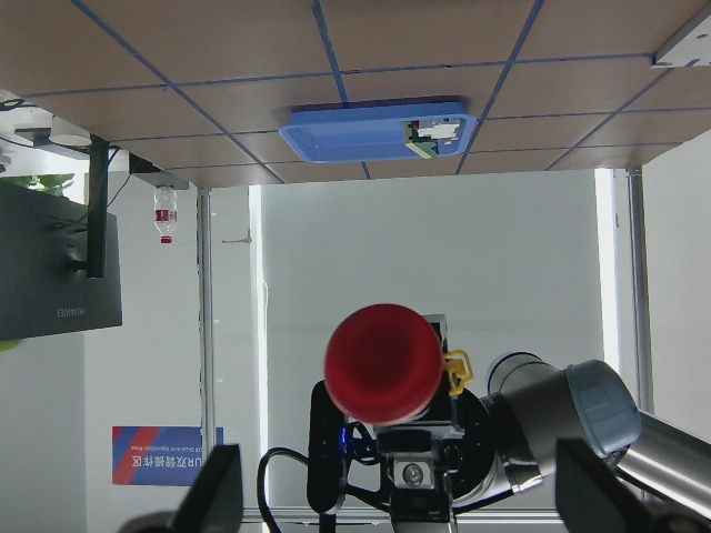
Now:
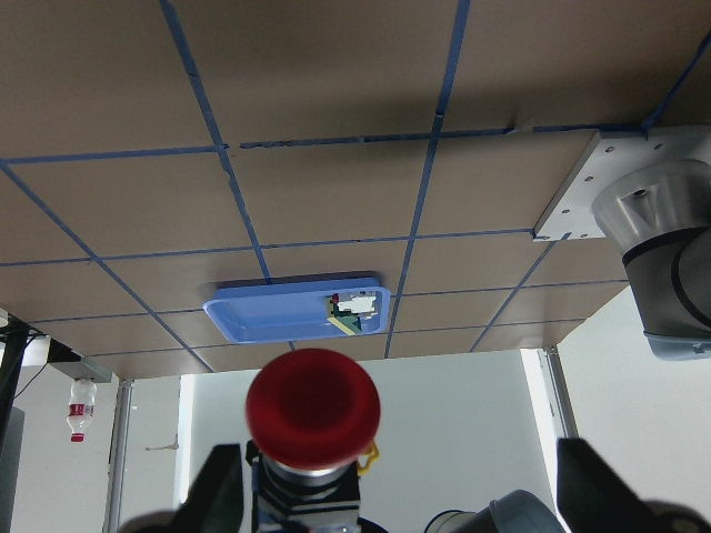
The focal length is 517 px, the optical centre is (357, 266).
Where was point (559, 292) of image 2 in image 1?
[662, 117]
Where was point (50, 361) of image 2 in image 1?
[132, 172]
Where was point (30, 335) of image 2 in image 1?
[111, 149]
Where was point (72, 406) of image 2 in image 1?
[158, 212]
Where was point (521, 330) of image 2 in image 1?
[607, 152]
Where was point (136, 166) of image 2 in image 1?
out of view
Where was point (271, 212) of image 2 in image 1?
[356, 38]
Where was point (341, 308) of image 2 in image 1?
[421, 134]
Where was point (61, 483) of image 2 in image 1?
[152, 267]
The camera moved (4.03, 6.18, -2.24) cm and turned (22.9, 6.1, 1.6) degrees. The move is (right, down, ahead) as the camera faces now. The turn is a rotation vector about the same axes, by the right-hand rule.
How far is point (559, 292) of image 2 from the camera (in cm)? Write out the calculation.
Same point in image 1: (662, 117)
Lens distortion: small
Without the rotation = (662, 117) rotated by (-22.9, -6.1, -1.6) degrees = (582, 323)
Disparity in y = 323 - 292 = 31 px
Pixels from centre = 323 - 266 = 57 px
Depth = (focal length × move down - pixels from centre × move ahead) / disparity = (517 × 6.18 - 57 × (-2.24)) / 31 = (3195.06 - (-127.68)) / 31 = 3322.74 / 31 = 107.2 cm
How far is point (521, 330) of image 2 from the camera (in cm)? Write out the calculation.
Same point in image 1: (607, 152)
Lens distortion: small
Without the rotation = (607, 152) rotated by (-22.9, -6.1, -1.6) degrees = (540, 356)
Disparity in y = 356 - 330 = 26 px
Pixels from centre = 356 - 266 = 90 px
Depth = (focal length × move down - pixels from centre × move ahead) / disparity = (517 × 6.18 - 90 × (-2.24)) / 26 = (3195.06 - (-201.6)) / 26 = 3396.66 / 26 = 130.6 cm
